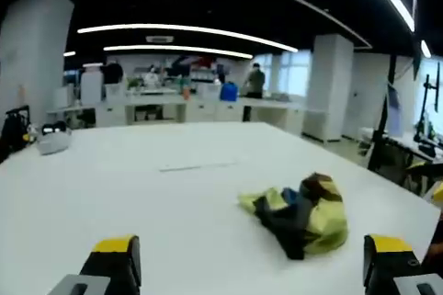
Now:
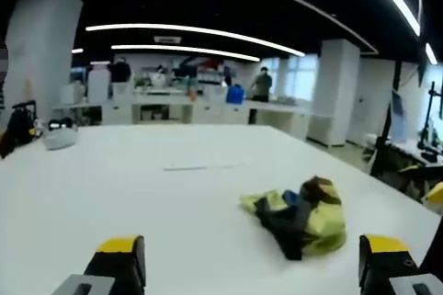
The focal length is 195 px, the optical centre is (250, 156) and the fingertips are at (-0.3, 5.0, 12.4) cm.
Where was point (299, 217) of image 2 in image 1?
[300, 216]
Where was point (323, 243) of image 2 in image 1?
[325, 241]
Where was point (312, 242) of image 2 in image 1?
[313, 240]
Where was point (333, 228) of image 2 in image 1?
[334, 225]
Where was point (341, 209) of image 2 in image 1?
[342, 205]
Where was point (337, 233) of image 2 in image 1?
[339, 231]
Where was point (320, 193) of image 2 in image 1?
[320, 190]
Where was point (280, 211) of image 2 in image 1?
[280, 210]
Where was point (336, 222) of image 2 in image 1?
[338, 220]
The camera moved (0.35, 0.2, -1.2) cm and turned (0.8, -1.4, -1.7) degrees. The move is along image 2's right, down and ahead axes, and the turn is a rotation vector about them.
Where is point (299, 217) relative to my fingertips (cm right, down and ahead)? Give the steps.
Same point in image 1: (300, 216)
Lens distortion: small
Corrected for the turn = (300, 216) rotated by (-0.8, 1.4, 1.7) degrees = (303, 221)
Disparity in x = 303 − 299 = 4 px, too small to triangulate
Depth ≈ 30.4 cm
Right of the camera ≈ 8.1 cm
Down from the camera ≈ 10.1 cm
Offset = (right, down, depth) − fingertips = (8.1, 10.1, 30.4) − (-0.3, 5.0, 12.4) = (8.4, 5.1, 18.0) cm
Would closing now pinch that exact spot? no
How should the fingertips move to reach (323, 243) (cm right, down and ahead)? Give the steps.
Same point in image 1: (325, 241)
Lens distortion: too large to triangulate
Depth ≈ 30.2 cm
Right of the camera ≈ 12.9 cm
Down from the camera ≈ 15.2 cm
Offset = (right, down, depth) − fingertips = (12.9, 15.2, 30.2) − (-0.3, 5.0, 12.4) = (13.2, 10.2, 17.8) cm
Would closing now pinch that exact spot? no
